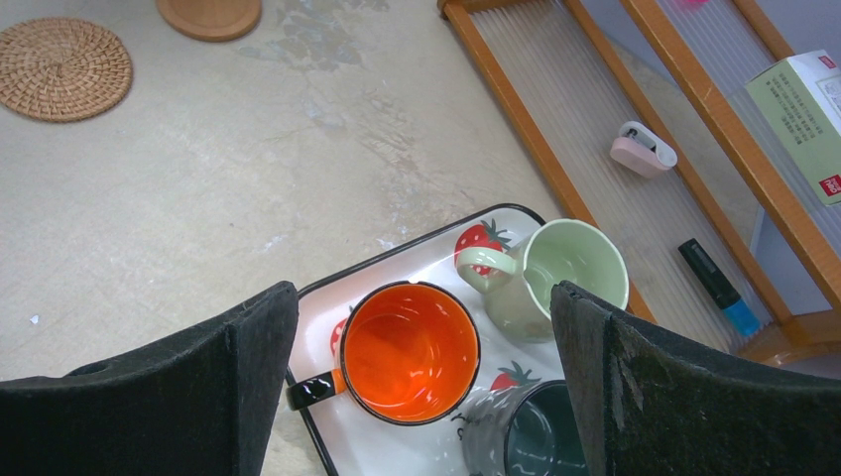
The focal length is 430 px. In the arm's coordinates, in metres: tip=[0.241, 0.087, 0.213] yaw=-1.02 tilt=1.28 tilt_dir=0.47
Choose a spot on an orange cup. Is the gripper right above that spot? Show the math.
Orange cup: pixel (407, 354)
Where the gripper would land: (359, 355)
Offset right in the image ≈ 0.038 m
Offset up in the image ≈ 0.003 m
Image right, in the arm's axes = (cos(yaw), sin(yaw)) = (cos(-1.02), sin(-1.02)) = (0.523, -0.852)
Image up, in the arm's axes = (-sin(yaw), cos(yaw)) = (0.852, 0.523)
Move = offset right × image right + offset up × image up = 0.038 × (0.523, -0.852) + 0.003 × (0.852, 0.523) = (0.022, -0.031) m
Goal = tip + move = (0.241, 0.087) + (0.022, -0.031) = (0.263, 0.056) m
Distance to move = √(0.022² + (-0.031)²) = 0.038 m
Lined up (within 0.02 m)? 0.038 ≥ 0.02, so no
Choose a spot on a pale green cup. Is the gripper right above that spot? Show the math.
Pale green cup: pixel (567, 252)
Where the gripper would land: (359, 355)
Offset right in the image ≈ 0.160 m
Offset up in the image ≈ 0.081 m
Image right, in the arm's axes = (cos(yaw), sin(yaw)) = (cos(-1.02), sin(-1.02)) = (0.523, -0.852)
Image up, in the arm's axes = (-sin(yaw), cos(yaw)) = (0.852, 0.523)
Move = offset right × image right + offset up × image up = 0.160 × (0.523, -0.852) + 0.081 × (0.852, 0.523) = (0.153, -0.094) m
Goal = tip + move = (0.241, 0.087) + (0.153, -0.094) = (0.394, -0.007) m
Distance to move = √(0.153² + (-0.094)²) = 0.180 m
Lined up (within 0.02 m)? 0.180 ≥ 0.02, so no
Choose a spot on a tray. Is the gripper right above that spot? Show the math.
Tray: pixel (366, 446)
Where the gripper would land: (359, 355)
Offset right in the image ≈ 0.010 m
Offset up in the image ≈ -0.065 m
Image right, in the arm's axes = (cos(yaw), sin(yaw)) = (cos(-1.02), sin(-1.02)) = (0.523, -0.852)
Image up, in the arm's axes = (-sin(yaw), cos(yaw)) = (0.852, 0.523)
Move = offset right × image right + offset up × image up = 0.010 × (0.523, -0.852) + (-0.065) × (0.852, 0.523) = (-0.050, -0.043) m
Goal = tip + move = (0.241, 0.087) + (-0.050, -0.043) = (0.191, 0.044) m
Distance to move = √((-0.050)² + (-0.043)²) = 0.066 m
Lined up (within 0.02 m)? 0.066 ≥ 0.02, so no
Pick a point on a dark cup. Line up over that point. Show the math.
Dark cup: pixel (521, 441)
Where the gripper would land: (359, 355)
Offset right in the image ≈ 0.134 m
Offset up in the image ≈ -0.064 m
Image right, in the arm's axes = (cos(yaw), sin(yaw)) = (cos(-1.02), sin(-1.02)) = (0.523, -0.852)
Image up, in the arm's axes = (-sin(yaw), cos(yaw)) = (0.852, 0.523)
Move = offset right × image right + offset up × image up = 0.134 × (0.523, -0.852) + (-0.064) × (0.852, 0.523) = (0.016, -0.148) m
Goal = tip + move = (0.241, 0.087) + (0.016, -0.148) = (0.257, -0.061) m
Distance to move = √(0.016² + (-0.148)²) = 0.149 m
Lined up before moving (within 0.02 m)? 0.149 ≥ 0.02, so no
